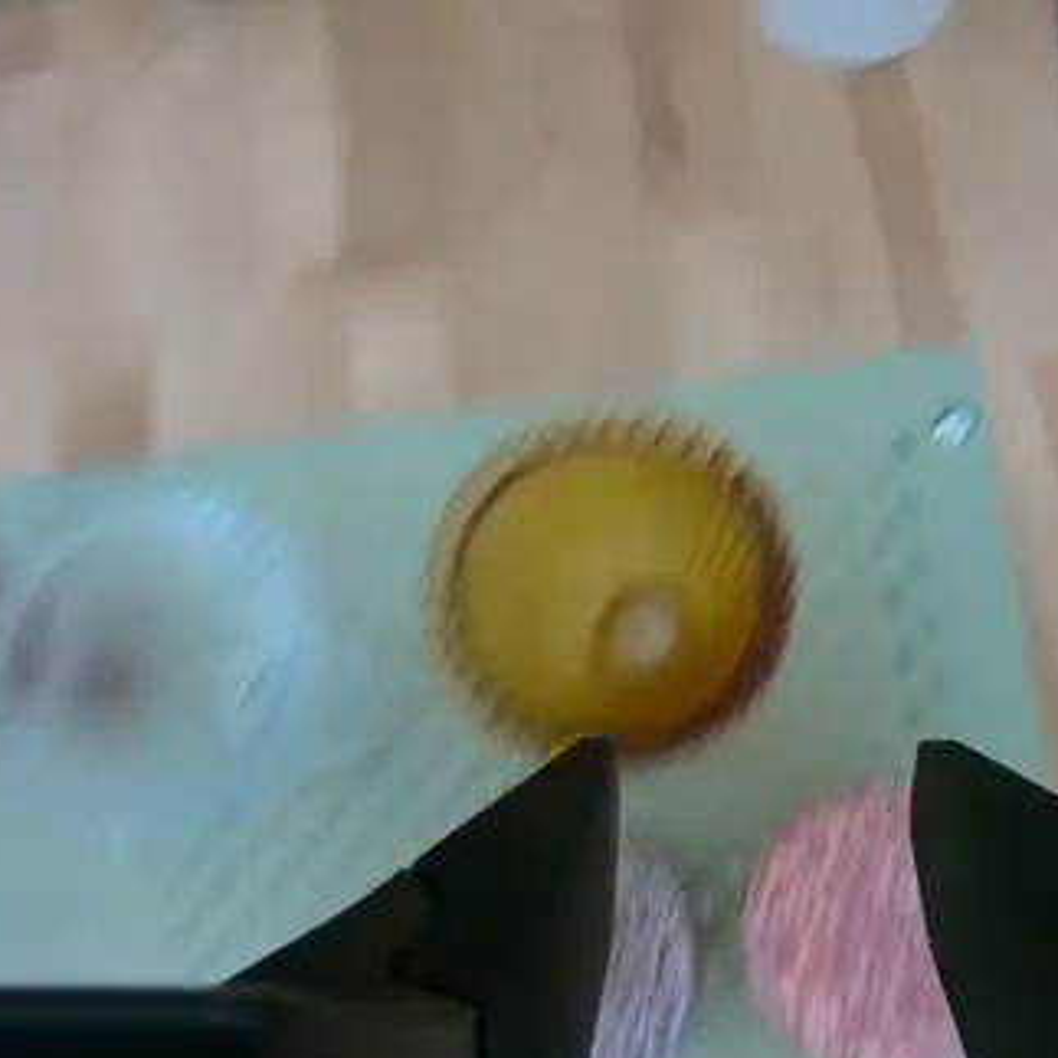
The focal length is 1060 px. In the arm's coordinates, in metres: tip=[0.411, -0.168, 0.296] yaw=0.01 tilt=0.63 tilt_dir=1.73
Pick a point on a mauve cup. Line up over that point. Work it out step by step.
Mauve cup: at (650, 964)
Going straight down, the gripper lands at: (777, 846)
Gap right in the image: about -0.027 m
Gap up in the image: about -0.025 m
Image right, in the arm's axes = (cos(yaw), sin(yaw)) = (cos(0.01), sin(0.01)) = (1.000, 0.010)
Image up, in the arm's axes = (-sin(yaw), cos(yaw)) = (-0.010, 1.000)
Move = gap right * image right + gap up * image up = -0.027 * (1.000, 0.010) + (-0.025) * (-0.010, 1.000) = (-0.027, -0.025) m
Goal = tip + move = (0.411, -0.168) + (-0.027, -0.025) = (0.384, -0.193) m
Length of the move = sqrt((-0.027)^2 + (-0.025)^2) = 0.037 m
Lined up before the move (within 0.02 m)? 0.037 >= 0.02, so no
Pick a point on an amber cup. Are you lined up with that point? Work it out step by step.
Amber cup: at (610, 591)
Going straight down, the gripper lands at: (777, 846)
Gap right in the image: about -0.028 m
Gap up in the image: about 0.043 m
Image right, in the arm's axes = (cos(yaw), sin(yaw)) = (cos(0.01), sin(0.01)) = (1.000, 0.010)
Image up, in the arm's axes = (-sin(yaw), cos(yaw)) = (-0.010, 1.000)
Move = gap right * image right + gap up * image up = -0.028 * (1.000, 0.010) + 0.043 * (-0.010, 1.000) = (-0.028, 0.043) m
Goal = tip + move = (0.411, -0.168) + (-0.028, 0.043) = (0.383, -0.125) m
Length of the move = sqrt((-0.028)^2 + 0.043^2) = 0.051 m
Lined up (within 0.02 m)? 0.051 >= 0.02, so no
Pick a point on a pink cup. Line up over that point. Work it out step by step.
Pink cup: at (869, 938)
Going straight down, the gripper lands at: (777, 846)
Gap right in the image: about 0.019 m
Gap up in the image: about -0.019 m
Image right, in the arm's axes = (cos(yaw), sin(yaw)) = (cos(0.01), sin(0.01)) = (1.000, 0.010)
Image up, in the arm's axes = (-sin(yaw), cos(yaw)) = (-0.010, 1.000)
Move = gap right * image right + gap up * image up = 0.019 * (1.000, 0.010) + (-0.019) * (-0.010, 1.000) = (0.019, -0.019) m
Goal = tip + move = (0.411, -0.168) + (0.019, -0.019) = (0.430, -0.187) m
Length of the move = sqrt(0.019^2 + (-0.019)^2) = 0.027 m
Lined up before the move (within 0.02 m)? 0.027 >= 0.02, so no
